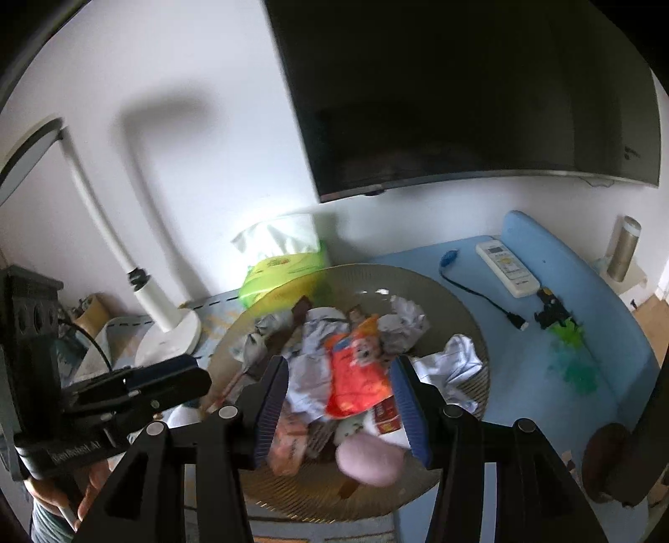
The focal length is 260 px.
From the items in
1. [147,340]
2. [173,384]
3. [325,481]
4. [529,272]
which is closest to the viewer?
[173,384]

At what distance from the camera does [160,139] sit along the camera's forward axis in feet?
0.85

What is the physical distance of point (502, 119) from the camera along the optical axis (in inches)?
7.86

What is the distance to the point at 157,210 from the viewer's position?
0.33 m

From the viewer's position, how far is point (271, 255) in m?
0.37

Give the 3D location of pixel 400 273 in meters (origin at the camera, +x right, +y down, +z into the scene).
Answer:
(0.070, -0.022, 0.277)

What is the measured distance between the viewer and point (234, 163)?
0.31 m

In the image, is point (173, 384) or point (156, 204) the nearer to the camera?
point (173, 384)

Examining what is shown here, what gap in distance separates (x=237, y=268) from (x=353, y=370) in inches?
12.71

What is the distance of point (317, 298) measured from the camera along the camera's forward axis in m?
0.32

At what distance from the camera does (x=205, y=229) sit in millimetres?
368

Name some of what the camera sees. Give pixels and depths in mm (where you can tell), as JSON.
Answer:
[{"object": "green tissue bag", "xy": [284, 272], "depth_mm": 347}, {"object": "orange snack packet", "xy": [356, 376], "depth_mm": 177}, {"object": "small toy", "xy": [551, 313], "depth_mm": 254}, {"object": "black cable", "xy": [480, 296]}, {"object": "round woven basket", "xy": [433, 313], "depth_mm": 242}, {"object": "dark TV", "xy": [460, 92], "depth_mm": 185}]

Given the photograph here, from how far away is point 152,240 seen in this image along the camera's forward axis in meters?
0.36

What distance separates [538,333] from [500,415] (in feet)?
0.41

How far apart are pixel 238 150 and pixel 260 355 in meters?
0.27

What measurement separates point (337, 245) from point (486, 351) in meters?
0.29

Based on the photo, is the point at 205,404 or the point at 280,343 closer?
the point at 205,404

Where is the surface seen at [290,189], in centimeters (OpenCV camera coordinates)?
(-6.6, -15.0, 34.5)
